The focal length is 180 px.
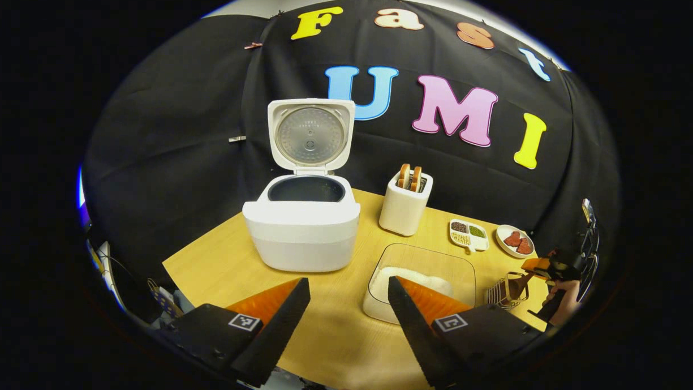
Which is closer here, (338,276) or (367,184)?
(338,276)

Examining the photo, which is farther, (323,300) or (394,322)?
(323,300)

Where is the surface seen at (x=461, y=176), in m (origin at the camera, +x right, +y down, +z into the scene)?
(0.491, -0.091, 0.662)

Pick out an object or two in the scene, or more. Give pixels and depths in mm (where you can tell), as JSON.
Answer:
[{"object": "white toaster", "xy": [405, 204], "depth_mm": 480}, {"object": "white rice cooker", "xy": [303, 223], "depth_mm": 289}, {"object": "wire chopstick holder", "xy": [503, 291]}]

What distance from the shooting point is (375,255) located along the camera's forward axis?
458mm

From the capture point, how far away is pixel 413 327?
7.5cm

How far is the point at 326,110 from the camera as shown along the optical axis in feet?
1.411

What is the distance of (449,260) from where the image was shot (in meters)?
0.329

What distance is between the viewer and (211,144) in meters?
0.713

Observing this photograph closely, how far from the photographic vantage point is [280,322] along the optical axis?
76 mm

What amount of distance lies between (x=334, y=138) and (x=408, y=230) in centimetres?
37.8

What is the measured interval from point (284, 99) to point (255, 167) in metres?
0.467

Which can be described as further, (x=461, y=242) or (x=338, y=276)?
(x=461, y=242)

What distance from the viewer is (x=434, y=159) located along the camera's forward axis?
682 mm

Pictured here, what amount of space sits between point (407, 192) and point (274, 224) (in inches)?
13.57

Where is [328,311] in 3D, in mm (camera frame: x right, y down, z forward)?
(-37, 266, 293)

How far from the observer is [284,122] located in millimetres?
446

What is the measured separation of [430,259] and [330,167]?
1.333ft
